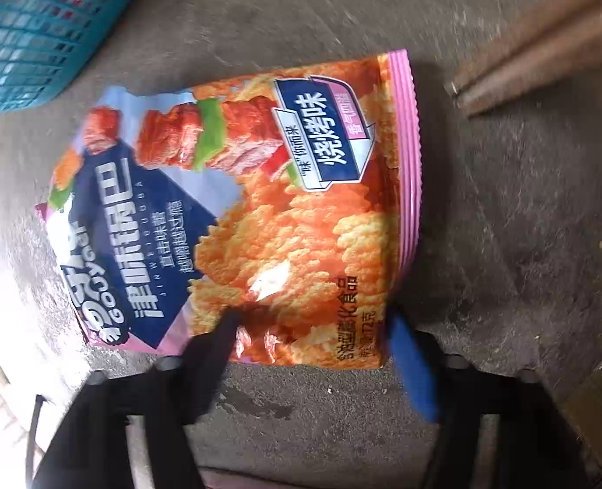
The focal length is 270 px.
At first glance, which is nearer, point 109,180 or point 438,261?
point 109,180

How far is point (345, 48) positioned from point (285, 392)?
18.9 centimetres

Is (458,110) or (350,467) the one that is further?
(350,467)

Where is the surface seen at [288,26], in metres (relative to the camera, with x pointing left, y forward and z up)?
(0.007, 0.105, 0.111)

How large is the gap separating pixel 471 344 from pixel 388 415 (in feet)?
0.220

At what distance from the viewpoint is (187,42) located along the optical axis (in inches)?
4.41

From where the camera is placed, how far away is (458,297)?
0.119 m

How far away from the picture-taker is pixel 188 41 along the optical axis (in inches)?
4.40

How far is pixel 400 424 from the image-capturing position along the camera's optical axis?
0.137 meters

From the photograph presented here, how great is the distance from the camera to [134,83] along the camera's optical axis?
0.122 meters

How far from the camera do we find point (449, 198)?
11.0 cm

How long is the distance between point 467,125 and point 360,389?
151mm

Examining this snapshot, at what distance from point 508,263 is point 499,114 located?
0.078 meters

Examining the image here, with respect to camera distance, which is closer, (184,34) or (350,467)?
(184,34)

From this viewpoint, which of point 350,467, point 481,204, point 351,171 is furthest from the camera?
point 350,467

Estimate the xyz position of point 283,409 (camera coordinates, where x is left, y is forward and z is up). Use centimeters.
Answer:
(1.2, 14.5, -10.3)

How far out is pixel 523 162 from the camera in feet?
0.326

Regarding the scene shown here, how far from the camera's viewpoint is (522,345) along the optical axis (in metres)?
0.118

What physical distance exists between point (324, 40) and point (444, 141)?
0.077 meters

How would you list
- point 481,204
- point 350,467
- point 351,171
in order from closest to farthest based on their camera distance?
1. point 351,171
2. point 481,204
3. point 350,467

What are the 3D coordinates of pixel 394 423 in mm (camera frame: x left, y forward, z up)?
(-59, 137, -115)

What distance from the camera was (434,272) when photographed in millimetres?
118

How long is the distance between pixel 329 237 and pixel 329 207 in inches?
0.40
